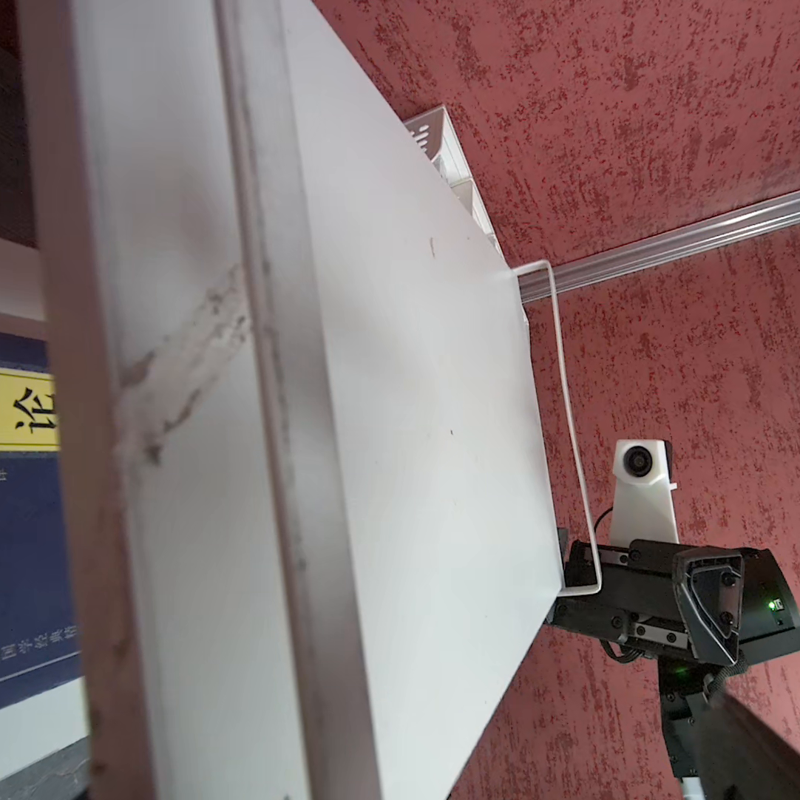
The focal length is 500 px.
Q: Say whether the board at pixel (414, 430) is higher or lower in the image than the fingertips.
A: In the image, the board at pixel (414, 430) appears higher than the fingertips.
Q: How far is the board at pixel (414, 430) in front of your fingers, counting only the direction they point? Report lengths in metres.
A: Something like 0.074 m.
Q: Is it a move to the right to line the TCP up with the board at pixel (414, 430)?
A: nope
